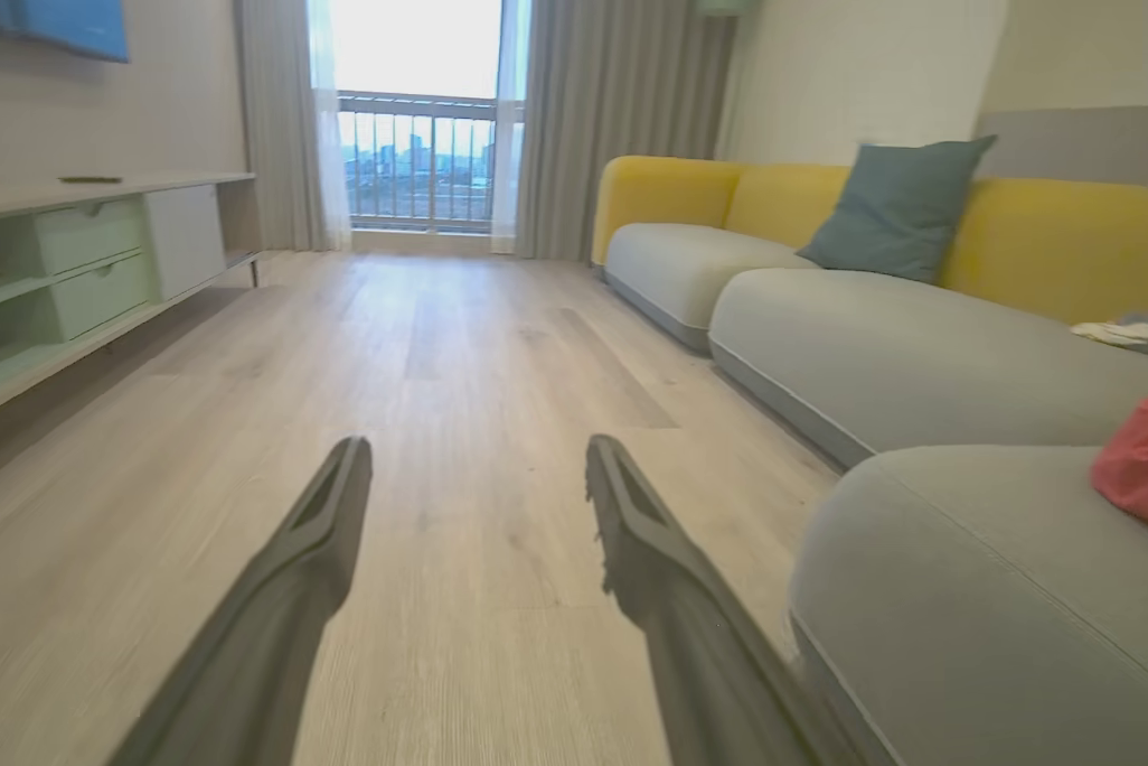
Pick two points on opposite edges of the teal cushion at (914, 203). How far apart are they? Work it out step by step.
True size ≈ 36.9 cm
Edge pixels: (850, 174), (957, 223)
Apparent size = √((957 - 850)² + (223 - 174)²) = 118 px
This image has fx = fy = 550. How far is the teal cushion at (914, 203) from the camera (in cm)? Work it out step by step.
Distance = focal length · true size / apparent size = 550 · 36.9 / 118 = 172.0 cm
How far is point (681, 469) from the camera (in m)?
1.221
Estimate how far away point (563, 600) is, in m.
0.836
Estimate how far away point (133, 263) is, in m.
1.478
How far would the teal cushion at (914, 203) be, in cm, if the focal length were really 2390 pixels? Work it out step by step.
Distance = focal length · true size / apparent size = 2390 · 36.9 / 118 = 747.4 cm
